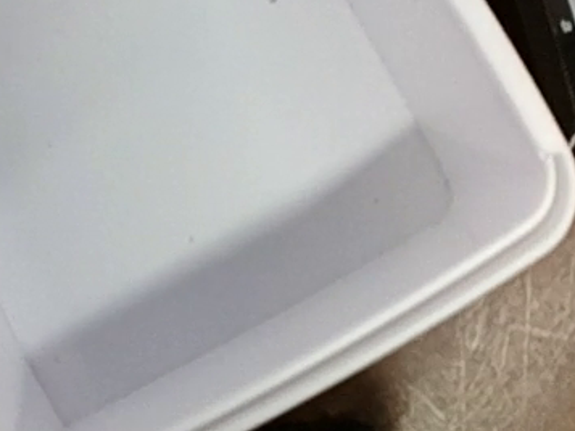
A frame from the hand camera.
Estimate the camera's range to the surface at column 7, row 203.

about 105 millimeters

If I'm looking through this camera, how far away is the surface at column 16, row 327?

about 103 millimeters

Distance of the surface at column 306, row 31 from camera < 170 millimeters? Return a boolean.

true

